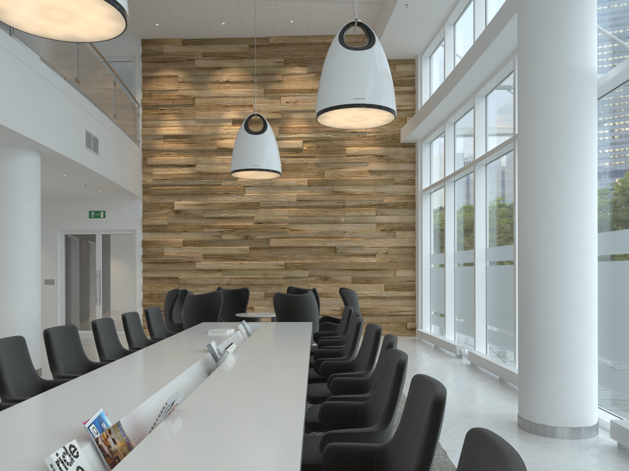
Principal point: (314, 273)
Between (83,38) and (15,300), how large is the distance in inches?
178

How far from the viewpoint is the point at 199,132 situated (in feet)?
40.2

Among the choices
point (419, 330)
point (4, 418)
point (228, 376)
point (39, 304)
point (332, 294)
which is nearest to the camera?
point (4, 418)

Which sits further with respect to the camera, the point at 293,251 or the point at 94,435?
the point at 293,251

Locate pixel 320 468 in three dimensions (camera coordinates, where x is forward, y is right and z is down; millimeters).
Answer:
(2803, 33, 1008)

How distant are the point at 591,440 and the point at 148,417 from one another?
3.71 meters

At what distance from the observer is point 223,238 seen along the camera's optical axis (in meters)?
12.2

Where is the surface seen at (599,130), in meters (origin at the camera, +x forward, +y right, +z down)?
(5.32, 2.79, -1.39)

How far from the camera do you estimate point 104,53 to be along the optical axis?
1236 centimetres

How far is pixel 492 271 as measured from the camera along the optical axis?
27.3 feet

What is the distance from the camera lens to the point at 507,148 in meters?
7.48

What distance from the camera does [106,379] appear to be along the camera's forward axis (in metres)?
3.48

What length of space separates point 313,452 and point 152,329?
431 centimetres

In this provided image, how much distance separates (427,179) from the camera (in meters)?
11.8

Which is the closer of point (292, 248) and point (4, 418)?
point (4, 418)

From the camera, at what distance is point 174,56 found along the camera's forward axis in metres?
12.3

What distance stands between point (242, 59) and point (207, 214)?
141 inches

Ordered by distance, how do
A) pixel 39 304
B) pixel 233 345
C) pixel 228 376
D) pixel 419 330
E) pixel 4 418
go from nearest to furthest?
1. pixel 4 418
2. pixel 228 376
3. pixel 233 345
4. pixel 39 304
5. pixel 419 330

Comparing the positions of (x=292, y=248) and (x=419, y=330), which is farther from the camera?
(x=292, y=248)

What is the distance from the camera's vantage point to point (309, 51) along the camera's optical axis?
479 inches

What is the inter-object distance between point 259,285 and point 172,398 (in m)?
9.67

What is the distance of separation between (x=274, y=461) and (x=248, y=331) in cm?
484

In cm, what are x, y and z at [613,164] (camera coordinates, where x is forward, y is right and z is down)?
(506, 278, -101)
